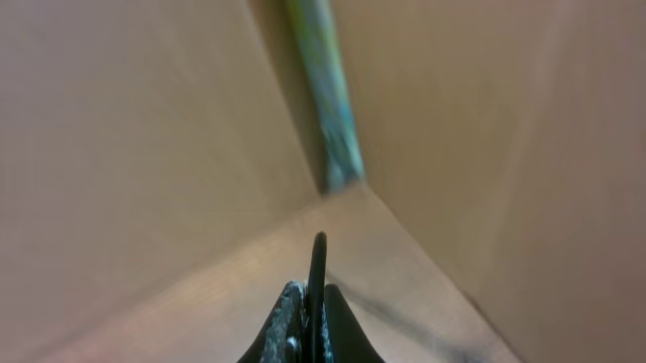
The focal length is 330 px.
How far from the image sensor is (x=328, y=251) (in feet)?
1.372

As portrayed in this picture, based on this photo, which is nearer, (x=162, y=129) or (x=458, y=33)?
(x=458, y=33)

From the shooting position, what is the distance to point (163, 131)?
1.033ft

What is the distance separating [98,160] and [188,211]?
0.367 ft

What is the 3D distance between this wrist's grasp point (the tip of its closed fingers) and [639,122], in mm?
127

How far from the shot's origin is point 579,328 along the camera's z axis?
0.198m

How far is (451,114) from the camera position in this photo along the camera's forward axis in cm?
21.0

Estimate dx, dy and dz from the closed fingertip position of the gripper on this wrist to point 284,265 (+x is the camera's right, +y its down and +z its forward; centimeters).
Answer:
(-4.6, 7.5, 32.5)

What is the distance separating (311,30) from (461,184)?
22.5 cm

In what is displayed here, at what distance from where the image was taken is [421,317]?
1.130 feet

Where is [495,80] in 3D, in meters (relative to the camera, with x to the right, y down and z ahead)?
(0.088, -0.050, 0.163)

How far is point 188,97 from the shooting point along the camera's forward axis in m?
0.307

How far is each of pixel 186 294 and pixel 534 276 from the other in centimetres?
38.9

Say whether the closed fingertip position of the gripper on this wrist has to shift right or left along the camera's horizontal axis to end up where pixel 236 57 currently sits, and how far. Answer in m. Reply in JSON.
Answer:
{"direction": "left", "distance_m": 0.078}

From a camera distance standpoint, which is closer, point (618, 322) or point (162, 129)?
point (618, 322)

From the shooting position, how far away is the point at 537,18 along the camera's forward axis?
12.8 centimetres

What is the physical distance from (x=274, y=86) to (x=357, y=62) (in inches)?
3.61

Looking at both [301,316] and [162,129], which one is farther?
[162,129]

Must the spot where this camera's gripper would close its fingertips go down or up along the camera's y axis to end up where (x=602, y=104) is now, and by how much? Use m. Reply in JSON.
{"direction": "up", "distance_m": 0.063}

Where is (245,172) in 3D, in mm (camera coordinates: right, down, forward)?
(-88, -8, 391)

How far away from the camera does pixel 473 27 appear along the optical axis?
0.160m

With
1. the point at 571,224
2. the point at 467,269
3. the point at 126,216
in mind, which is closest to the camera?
the point at 571,224

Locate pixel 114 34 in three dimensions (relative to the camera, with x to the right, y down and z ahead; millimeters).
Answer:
(-159, -113, 251)

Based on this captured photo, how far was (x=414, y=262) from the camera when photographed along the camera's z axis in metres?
0.384

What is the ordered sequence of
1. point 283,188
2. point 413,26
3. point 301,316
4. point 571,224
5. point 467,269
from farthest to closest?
point 283,188 > point 467,269 > point 413,26 > point 571,224 > point 301,316

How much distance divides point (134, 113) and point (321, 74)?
0.206 meters

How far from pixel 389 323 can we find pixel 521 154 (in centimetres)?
24.4
